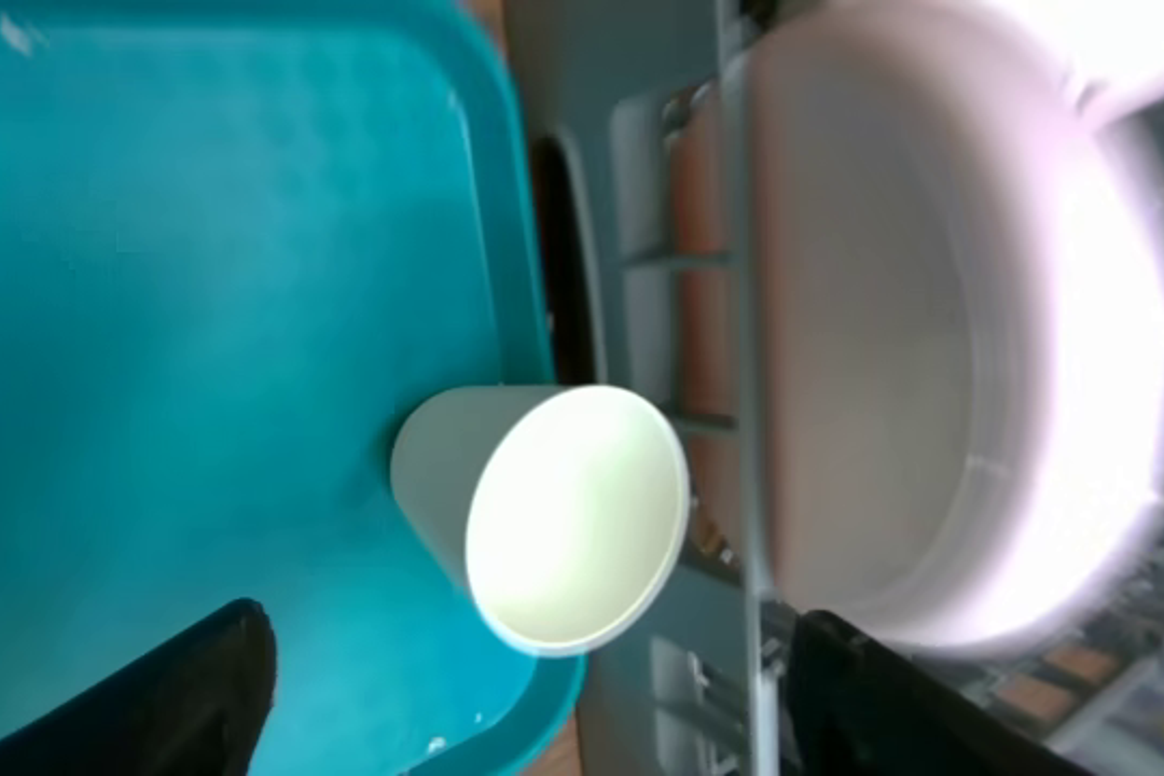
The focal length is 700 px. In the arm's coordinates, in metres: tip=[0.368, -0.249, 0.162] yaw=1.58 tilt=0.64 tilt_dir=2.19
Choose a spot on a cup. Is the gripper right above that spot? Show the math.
Cup: pixel (539, 477)
Spot straight below the gripper: (275, 441)
Offset right in the image ≈ 0.061 m
Offset up in the image ≈ -0.005 m
Image right, in the arm's axes = (cos(yaw), sin(yaw)) = (cos(1.58), sin(1.58)) = (-0.009, 1.000)
Image up, in the arm's axes = (-sin(yaw), cos(yaw)) = (-1.000, -0.009)
Move = offset right * image right + offset up * image up = 0.061 * (-0.009, 1.000) + (-0.005) * (-1.000, -0.009) = (0.004, 0.061) m
Goal = tip + move = (0.368, -0.249) + (0.004, 0.061) = (0.372, -0.188) m
Distance to move = sqrt(0.004^2 + 0.061^2) = 0.061 m
Lined up (within 0.02 m)? 0.061 >= 0.02, so no
